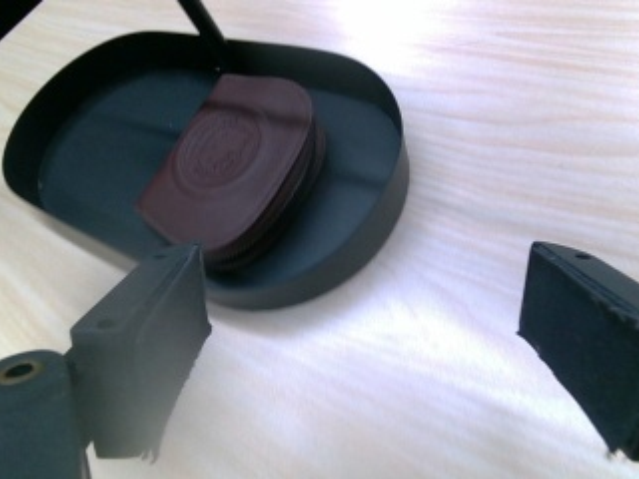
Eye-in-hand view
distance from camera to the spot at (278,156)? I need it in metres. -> Maybe 0.220 m.
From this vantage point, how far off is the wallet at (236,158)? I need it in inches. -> Roughly 9.0 in from the viewpoint.
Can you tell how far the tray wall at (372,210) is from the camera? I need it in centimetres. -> The camera is 18.8 cm from the tray wall at (372,210).
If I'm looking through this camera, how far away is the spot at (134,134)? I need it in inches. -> The spot at (134,134) sits about 12.4 in away.
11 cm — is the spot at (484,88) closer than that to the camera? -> No.
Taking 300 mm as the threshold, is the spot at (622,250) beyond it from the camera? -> No.
